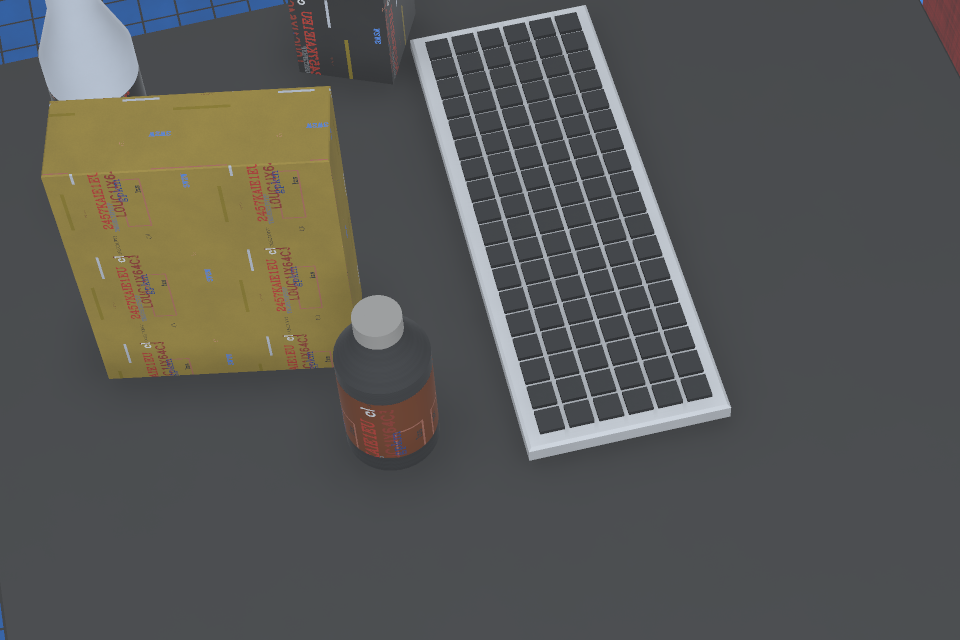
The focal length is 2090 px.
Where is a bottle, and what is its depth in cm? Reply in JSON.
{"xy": [386, 386], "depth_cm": 123.3}
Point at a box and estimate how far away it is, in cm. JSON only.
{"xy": [205, 228], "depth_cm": 123.0}
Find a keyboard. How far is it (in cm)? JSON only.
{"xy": [565, 235], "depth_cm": 138.5}
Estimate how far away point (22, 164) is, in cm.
146.4
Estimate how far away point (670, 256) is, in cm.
137.5
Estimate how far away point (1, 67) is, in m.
1.518
